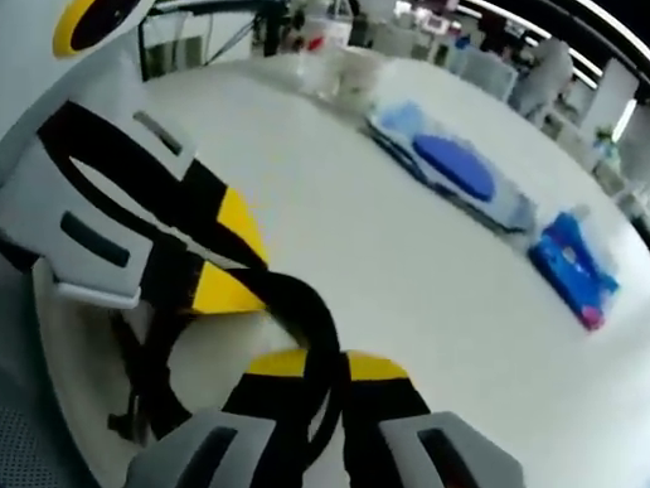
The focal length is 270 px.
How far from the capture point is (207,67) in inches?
14.89

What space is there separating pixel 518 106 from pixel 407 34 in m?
1.719

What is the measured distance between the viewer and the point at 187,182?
9.6 cm

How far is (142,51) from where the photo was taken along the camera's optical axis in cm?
84.5

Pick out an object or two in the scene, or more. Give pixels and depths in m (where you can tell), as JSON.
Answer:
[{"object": "cable", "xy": [311, 303]}, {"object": "blue packet", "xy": [576, 259]}, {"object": "wipes pack", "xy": [456, 165], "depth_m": 0.255}]

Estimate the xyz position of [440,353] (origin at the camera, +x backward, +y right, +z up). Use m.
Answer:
(-0.140, 0.069, -0.066)

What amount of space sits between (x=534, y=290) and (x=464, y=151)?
0.182 metres

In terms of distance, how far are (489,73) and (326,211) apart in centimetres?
241.1

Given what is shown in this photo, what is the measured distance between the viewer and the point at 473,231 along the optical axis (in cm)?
21.4

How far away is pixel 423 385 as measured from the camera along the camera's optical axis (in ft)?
0.415

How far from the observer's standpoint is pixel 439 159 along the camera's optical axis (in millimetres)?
254

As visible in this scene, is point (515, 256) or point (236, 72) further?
point (236, 72)

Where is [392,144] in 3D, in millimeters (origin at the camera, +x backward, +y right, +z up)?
(-260, 71, 104)

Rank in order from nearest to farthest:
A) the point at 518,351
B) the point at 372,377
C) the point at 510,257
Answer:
the point at 372,377 → the point at 518,351 → the point at 510,257

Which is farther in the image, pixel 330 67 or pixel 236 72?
pixel 236 72

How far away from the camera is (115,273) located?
0.213 feet

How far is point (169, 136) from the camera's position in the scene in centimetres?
9.1
